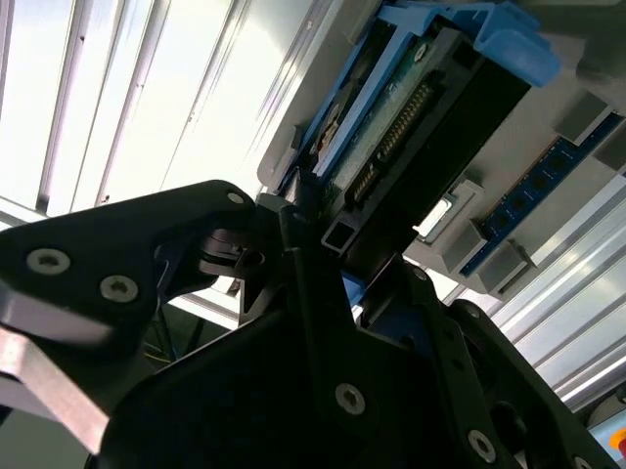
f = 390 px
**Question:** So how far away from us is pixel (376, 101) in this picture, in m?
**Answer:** 0.128m

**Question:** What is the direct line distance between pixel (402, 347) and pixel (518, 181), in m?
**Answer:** 0.210m

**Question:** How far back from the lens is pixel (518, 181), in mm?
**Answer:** 256mm

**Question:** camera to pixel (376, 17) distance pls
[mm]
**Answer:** 191mm

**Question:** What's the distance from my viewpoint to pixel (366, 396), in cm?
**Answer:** 6.7cm

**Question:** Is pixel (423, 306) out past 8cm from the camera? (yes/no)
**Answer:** yes

